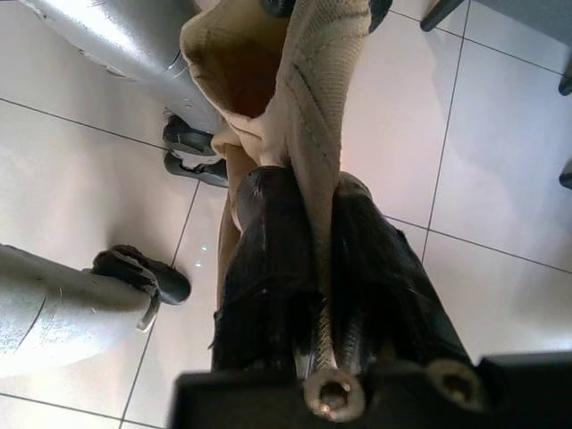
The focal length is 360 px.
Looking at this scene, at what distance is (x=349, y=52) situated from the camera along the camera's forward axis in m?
0.069

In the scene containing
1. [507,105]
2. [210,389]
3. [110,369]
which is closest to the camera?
[210,389]

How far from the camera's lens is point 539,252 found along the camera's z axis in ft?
2.857

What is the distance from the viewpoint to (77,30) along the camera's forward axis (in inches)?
8.49

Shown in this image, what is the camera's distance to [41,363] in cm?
25.2

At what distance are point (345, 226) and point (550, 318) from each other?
3.382 ft

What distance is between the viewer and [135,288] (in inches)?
15.19

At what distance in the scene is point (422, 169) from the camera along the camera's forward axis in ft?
2.862

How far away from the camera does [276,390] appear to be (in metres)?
0.054

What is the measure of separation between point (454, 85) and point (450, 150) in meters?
0.182

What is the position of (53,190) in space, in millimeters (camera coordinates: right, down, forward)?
(-452, -34, 696)

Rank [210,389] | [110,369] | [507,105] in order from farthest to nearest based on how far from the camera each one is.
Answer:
[507,105] > [110,369] > [210,389]

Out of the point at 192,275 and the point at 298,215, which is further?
the point at 192,275

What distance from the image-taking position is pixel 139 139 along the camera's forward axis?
735mm

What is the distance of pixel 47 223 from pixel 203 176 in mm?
308

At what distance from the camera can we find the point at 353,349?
0.223ft

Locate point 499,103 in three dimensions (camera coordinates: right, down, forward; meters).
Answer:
(0.558, -0.274, 0.930)

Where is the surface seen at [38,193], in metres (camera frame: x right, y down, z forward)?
(-0.477, -0.029, 0.692)

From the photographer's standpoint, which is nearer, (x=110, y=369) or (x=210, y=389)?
(x=210, y=389)

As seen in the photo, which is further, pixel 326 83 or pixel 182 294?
pixel 182 294

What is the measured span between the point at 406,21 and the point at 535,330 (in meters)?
0.841

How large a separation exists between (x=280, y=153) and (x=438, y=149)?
89.9 cm
